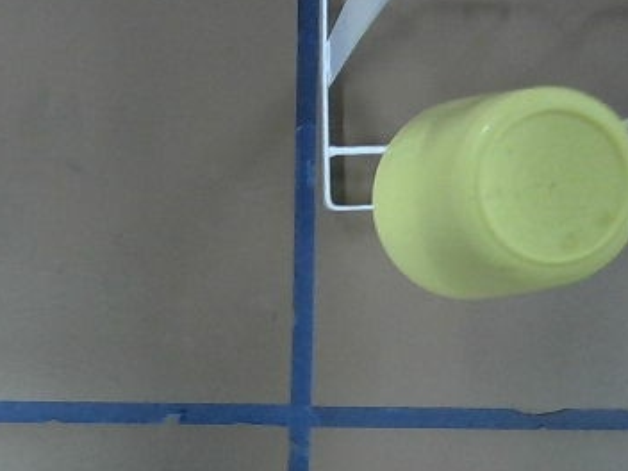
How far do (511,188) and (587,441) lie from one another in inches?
8.36

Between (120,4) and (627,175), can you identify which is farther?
(120,4)

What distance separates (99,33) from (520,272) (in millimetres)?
240

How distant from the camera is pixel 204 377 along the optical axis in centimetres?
38.7

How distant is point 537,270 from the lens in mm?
239

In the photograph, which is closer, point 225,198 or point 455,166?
point 455,166

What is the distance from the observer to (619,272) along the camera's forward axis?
40.5 centimetres

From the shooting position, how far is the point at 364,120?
0.394 meters

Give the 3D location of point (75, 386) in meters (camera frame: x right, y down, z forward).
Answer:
(-0.111, 0.071, 0.382)

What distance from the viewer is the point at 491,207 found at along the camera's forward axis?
0.778 feet

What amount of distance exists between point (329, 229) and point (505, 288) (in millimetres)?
148

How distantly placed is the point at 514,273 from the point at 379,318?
6.25 inches

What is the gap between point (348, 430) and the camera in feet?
1.289

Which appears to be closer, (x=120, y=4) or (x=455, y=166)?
(x=455, y=166)

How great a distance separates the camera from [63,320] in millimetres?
382

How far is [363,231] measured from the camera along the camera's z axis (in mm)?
395

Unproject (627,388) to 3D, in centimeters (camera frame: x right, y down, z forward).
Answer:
(14.9, 7.3, 40.5)

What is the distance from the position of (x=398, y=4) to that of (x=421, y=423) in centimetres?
19.8

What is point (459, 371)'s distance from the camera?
39.8 cm

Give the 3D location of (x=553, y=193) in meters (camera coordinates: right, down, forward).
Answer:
(0.068, -0.012, 0.240)

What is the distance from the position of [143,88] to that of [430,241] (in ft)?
0.600
